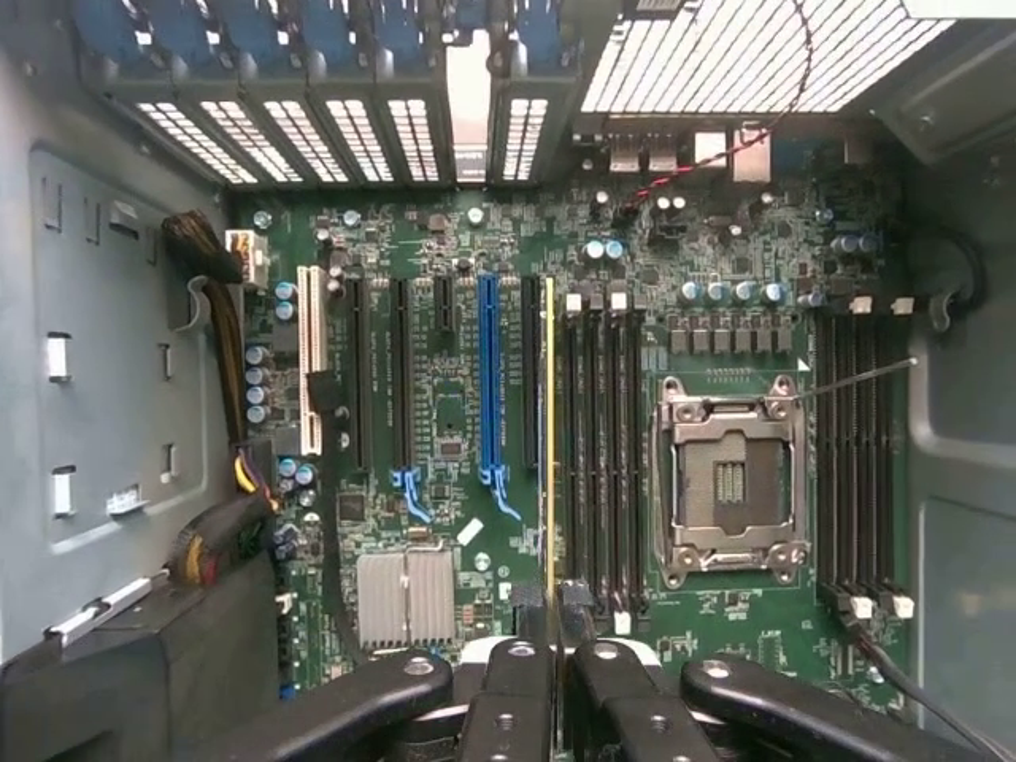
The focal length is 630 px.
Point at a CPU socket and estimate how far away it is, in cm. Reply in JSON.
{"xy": [727, 453], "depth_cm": 30.1}
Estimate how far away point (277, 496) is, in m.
0.296
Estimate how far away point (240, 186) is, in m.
0.284
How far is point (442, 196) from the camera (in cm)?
29.7
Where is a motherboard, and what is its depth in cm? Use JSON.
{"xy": [565, 377], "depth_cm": 29.8}
